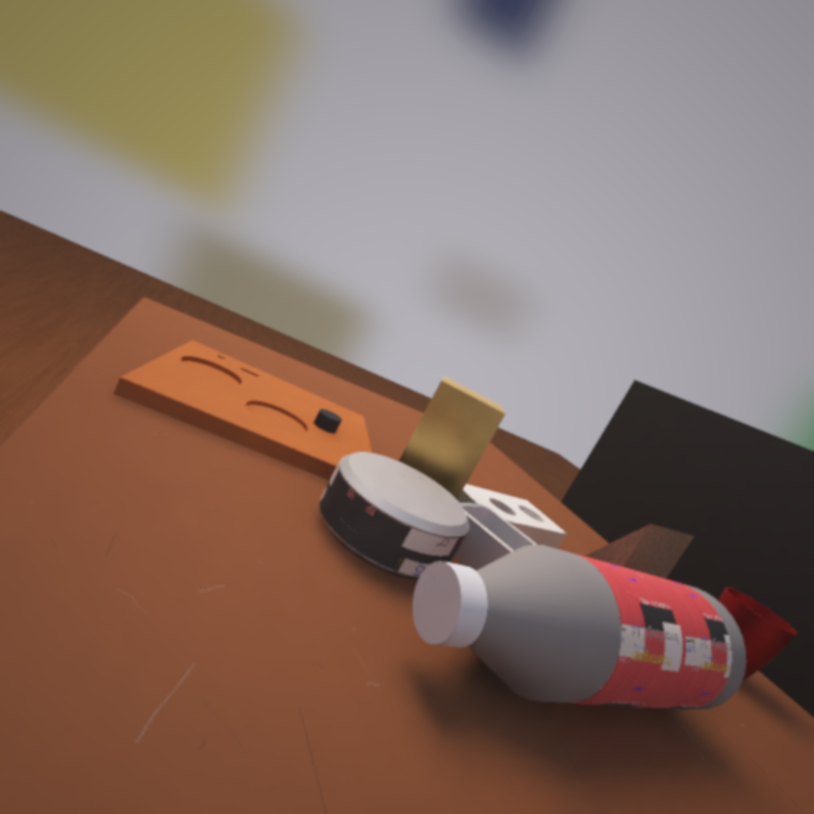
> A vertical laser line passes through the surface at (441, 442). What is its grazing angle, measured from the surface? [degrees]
0°
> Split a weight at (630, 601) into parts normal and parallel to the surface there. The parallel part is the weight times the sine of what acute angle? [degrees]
30°
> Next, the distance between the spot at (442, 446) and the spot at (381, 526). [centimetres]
12 cm
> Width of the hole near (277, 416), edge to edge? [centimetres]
5 cm
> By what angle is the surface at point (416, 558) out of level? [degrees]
90°
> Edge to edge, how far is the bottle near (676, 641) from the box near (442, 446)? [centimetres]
10 cm
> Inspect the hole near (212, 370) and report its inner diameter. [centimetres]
5 cm
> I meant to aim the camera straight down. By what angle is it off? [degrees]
80°
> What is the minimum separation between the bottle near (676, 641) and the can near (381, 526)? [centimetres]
3 cm
